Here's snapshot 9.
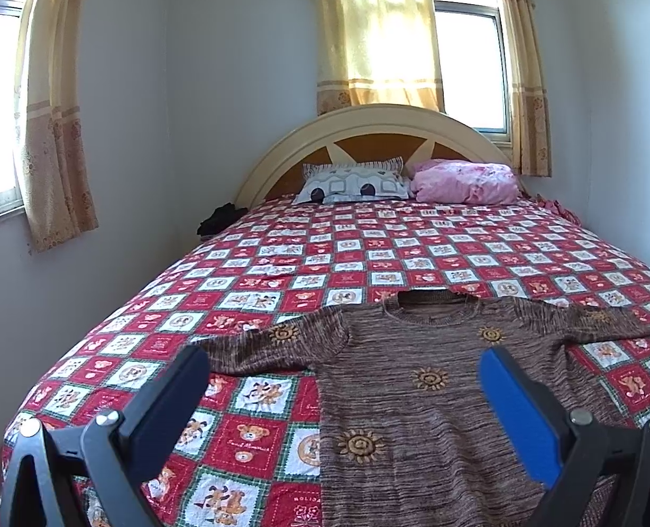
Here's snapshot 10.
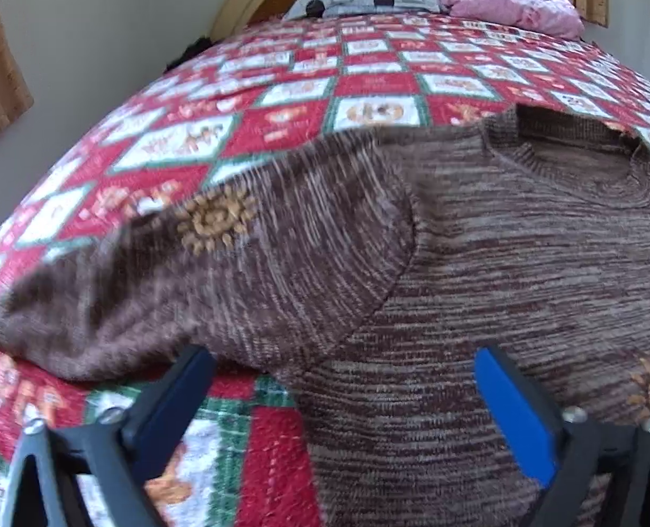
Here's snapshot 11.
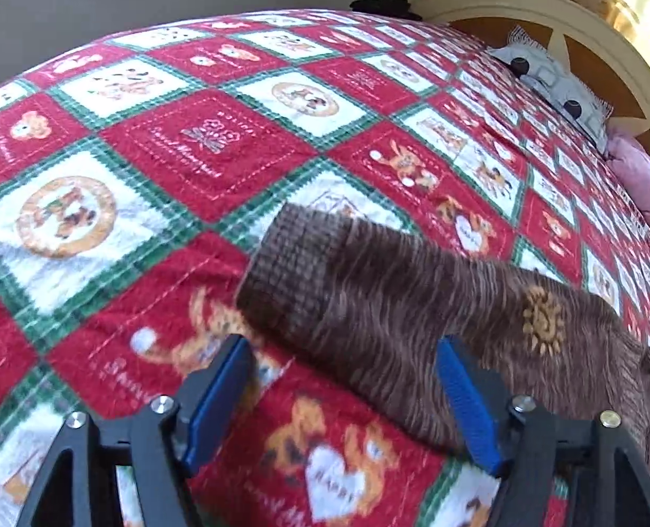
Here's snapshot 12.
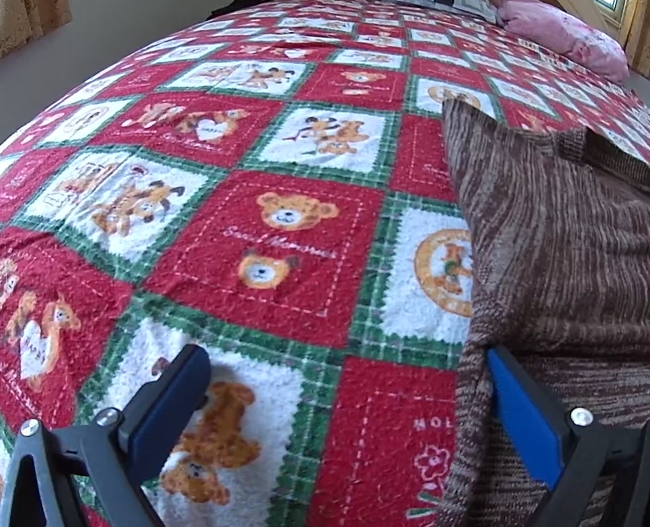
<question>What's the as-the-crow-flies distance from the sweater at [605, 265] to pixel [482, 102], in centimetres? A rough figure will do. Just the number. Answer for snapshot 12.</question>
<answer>20</answer>
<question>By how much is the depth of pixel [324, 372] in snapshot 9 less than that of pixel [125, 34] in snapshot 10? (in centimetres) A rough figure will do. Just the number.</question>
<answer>72</answer>
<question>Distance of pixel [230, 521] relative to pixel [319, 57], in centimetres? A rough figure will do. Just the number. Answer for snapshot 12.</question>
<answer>40</answer>
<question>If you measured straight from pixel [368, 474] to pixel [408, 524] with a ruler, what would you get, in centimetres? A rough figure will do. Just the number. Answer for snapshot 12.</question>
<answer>2</answer>
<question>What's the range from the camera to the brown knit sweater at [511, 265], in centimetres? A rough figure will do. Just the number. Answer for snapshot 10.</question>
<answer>14</answer>
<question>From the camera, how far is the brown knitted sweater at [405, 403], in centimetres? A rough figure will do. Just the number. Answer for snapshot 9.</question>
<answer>40</answer>
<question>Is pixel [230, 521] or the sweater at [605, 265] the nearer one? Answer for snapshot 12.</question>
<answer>pixel [230, 521]</answer>
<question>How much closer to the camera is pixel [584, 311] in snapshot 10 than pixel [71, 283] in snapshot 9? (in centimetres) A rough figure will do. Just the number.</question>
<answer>107</answer>
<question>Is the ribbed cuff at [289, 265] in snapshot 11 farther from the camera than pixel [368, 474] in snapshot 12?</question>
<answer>yes</answer>
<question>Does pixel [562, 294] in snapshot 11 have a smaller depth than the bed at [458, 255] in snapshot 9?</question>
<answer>yes</answer>
